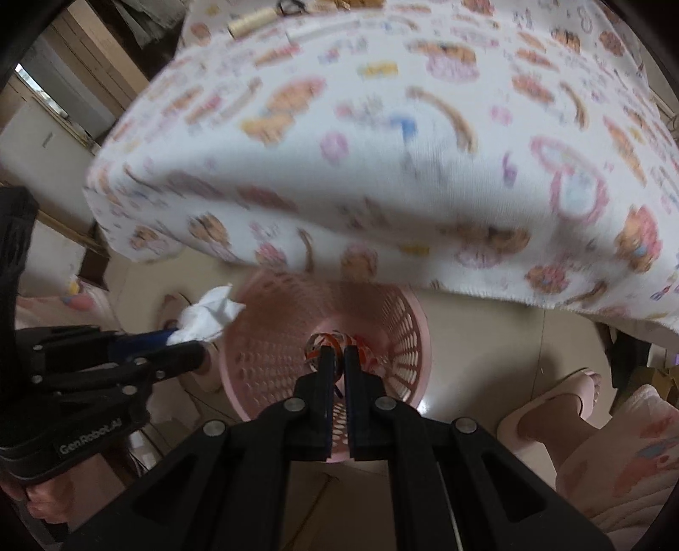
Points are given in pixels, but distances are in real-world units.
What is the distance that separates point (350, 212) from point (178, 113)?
5.21 inches

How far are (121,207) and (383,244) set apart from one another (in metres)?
0.207

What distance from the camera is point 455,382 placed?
1.337ft

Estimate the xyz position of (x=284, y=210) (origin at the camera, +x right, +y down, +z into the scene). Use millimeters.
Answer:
(-26, -37, 122)

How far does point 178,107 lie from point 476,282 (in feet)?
0.703

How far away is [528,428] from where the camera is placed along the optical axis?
1.003ft

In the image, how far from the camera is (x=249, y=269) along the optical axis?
562mm

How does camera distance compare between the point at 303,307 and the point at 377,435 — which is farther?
the point at 303,307

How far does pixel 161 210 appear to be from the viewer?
0.147 m

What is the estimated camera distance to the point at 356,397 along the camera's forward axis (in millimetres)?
83

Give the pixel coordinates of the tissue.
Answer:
(207, 315)

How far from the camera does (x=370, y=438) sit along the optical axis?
0.215ft

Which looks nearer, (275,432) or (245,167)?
(275,432)

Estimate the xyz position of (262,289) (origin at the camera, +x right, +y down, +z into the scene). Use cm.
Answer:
(-9.6, 0.4, 32.4)

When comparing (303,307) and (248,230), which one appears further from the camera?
(303,307)

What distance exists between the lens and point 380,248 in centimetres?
13.9

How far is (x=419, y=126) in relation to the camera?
0.224 feet

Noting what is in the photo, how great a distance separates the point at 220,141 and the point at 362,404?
0.115 m
